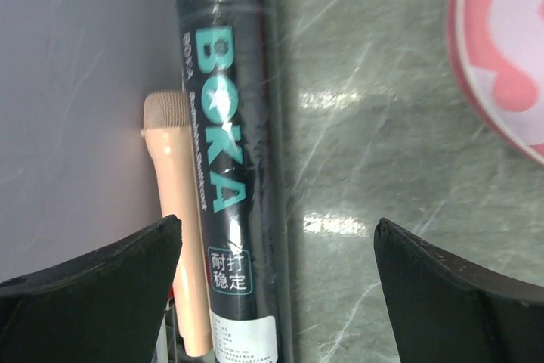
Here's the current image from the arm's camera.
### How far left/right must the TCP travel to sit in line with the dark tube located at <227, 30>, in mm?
34 to the left

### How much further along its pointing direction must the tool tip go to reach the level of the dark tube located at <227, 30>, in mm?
115

